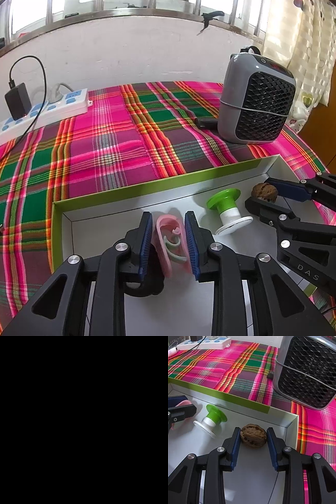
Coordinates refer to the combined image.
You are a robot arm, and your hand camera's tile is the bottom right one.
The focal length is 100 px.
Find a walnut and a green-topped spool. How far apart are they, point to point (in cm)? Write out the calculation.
Walnut: pixel (253, 437), depth ≈ 10.2 cm
Green-topped spool: pixel (213, 418), depth ≈ 11.2 cm
Difference across the image ≈ 5.2 cm
Depth difference = 11.2 - 10.2 = 1.0 cm
Straight-line distance = sqrt(difference across the image^2 + depth difference^2) = sqrt(5.2^2 + 1.0^2) = 5.3 cm
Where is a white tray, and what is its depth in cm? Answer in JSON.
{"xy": [283, 424], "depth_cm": 13.4}
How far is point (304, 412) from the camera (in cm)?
15.8
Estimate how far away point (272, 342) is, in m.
0.389
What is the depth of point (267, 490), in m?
0.085
